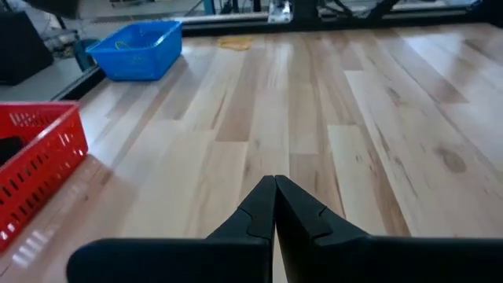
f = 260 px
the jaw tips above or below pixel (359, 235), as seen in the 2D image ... above
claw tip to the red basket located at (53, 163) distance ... 24 cm
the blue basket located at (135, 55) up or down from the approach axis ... up
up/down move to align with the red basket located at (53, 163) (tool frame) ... 4 cm down
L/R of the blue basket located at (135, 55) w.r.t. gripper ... left
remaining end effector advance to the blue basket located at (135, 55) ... 31 cm
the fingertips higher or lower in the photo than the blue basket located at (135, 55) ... lower
